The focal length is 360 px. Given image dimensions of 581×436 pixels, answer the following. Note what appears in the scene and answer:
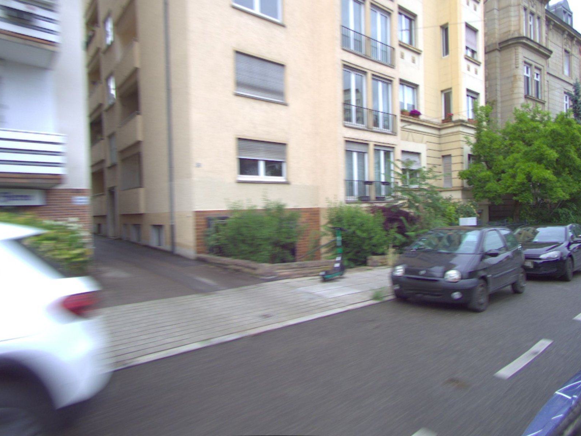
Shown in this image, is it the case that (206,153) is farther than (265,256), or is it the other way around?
(206,153)

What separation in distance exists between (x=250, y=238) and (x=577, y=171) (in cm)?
1601

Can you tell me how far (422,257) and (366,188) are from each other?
8.30 meters

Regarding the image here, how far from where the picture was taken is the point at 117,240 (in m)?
16.5

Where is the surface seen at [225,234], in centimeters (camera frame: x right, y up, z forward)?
(-192, -48, 1055)

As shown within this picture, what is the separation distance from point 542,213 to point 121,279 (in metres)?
24.8

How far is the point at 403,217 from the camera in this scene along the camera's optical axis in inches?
477

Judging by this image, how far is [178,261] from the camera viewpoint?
10809mm

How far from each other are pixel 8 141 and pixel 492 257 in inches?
375

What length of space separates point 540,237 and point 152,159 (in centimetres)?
1286

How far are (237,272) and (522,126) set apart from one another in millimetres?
17081

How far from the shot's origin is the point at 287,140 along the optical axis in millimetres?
13414

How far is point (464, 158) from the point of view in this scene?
19675 mm

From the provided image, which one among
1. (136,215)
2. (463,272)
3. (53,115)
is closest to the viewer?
(463,272)

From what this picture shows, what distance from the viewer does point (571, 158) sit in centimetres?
1621

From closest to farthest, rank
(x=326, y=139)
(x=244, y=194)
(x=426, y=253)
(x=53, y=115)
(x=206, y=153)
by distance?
(x=426, y=253), (x=53, y=115), (x=206, y=153), (x=244, y=194), (x=326, y=139)

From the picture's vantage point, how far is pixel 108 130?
1779 cm

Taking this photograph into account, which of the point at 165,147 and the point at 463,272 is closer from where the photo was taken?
the point at 463,272

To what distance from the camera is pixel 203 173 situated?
36.9 ft

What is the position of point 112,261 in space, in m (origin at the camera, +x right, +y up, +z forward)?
(-5.43, -1.26, 10.82)

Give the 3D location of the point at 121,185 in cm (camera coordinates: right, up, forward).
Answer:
(-792, 144, 1652)

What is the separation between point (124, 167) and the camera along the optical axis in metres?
16.3

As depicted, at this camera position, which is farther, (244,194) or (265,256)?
(244,194)
